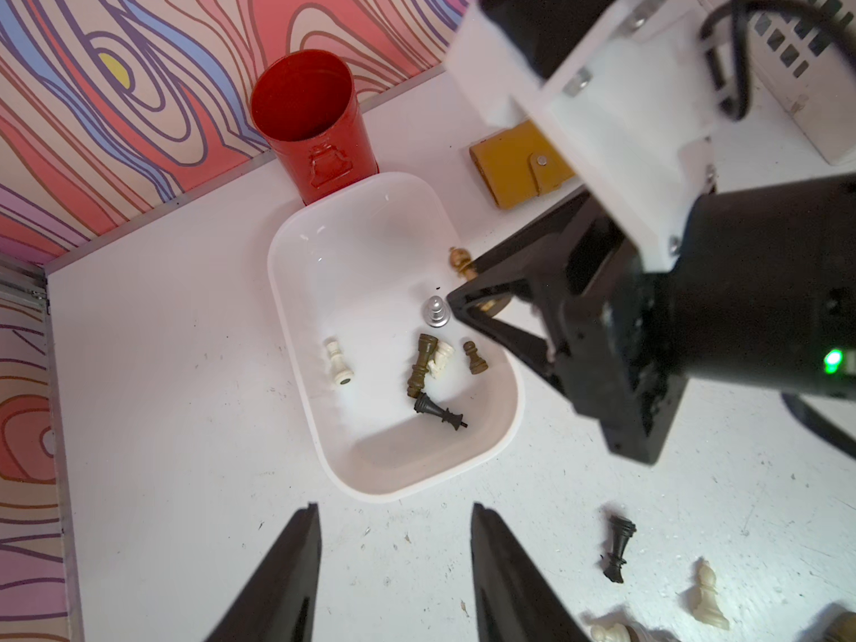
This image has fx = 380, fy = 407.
* **the red cup offset from gripper (L/R) (millimetres):** left 83
* **wrist-cam fingertip alignment to the yellow wallet (millimetres):** right 132, up 40
* **Up/down (gripper camera) from the tool axis to the red cup:** up
